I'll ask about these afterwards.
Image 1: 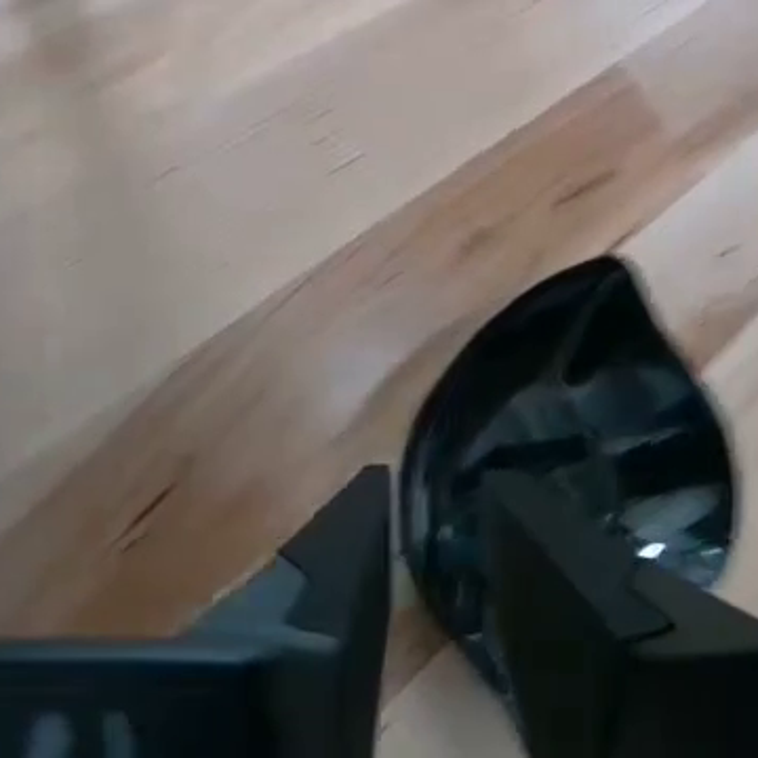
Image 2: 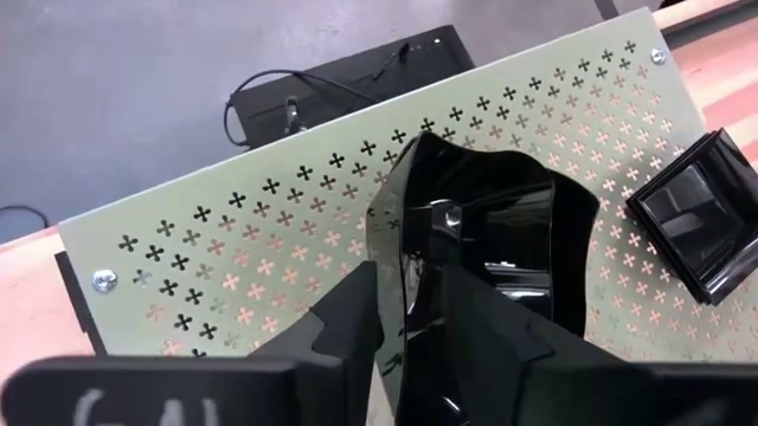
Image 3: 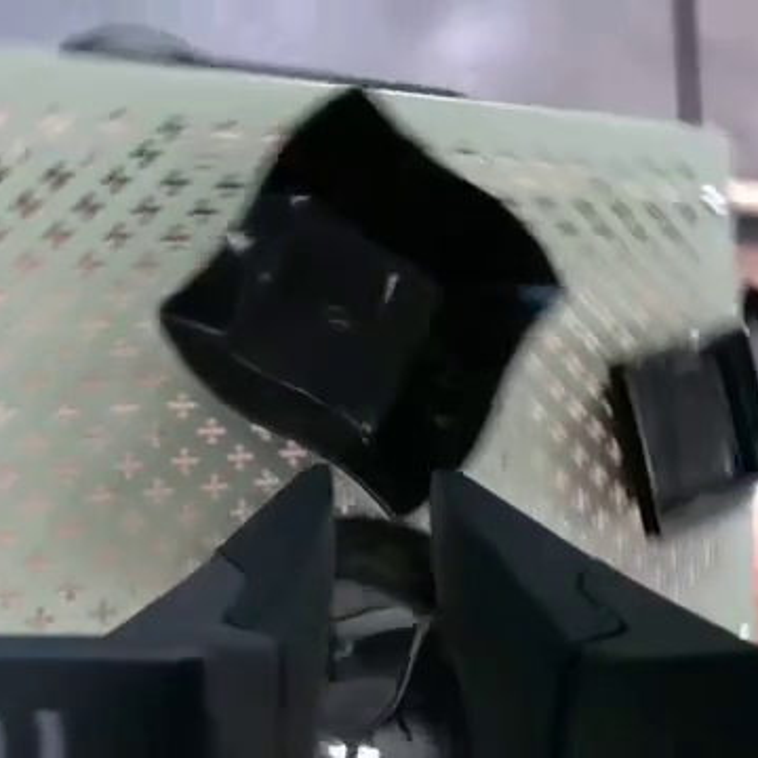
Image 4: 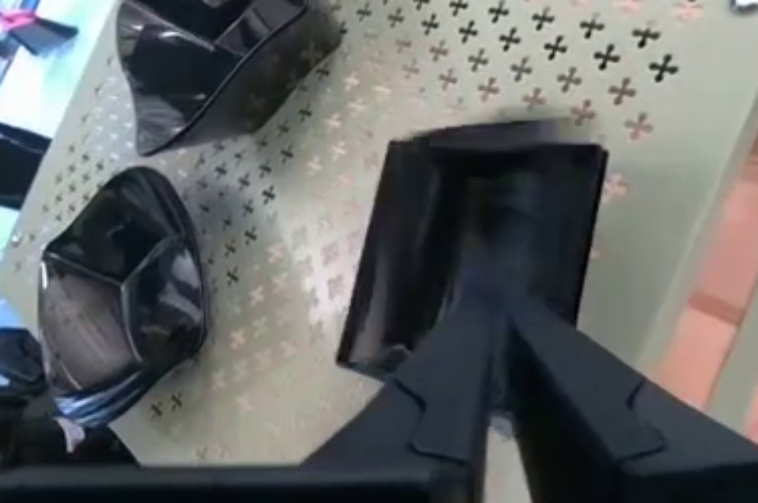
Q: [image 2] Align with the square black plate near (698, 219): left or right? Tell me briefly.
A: Right, no doubt.
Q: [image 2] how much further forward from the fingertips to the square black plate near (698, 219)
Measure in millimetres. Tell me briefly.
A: Approximately 82 mm.
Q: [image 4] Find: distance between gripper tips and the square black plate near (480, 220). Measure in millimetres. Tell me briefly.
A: 46 mm.
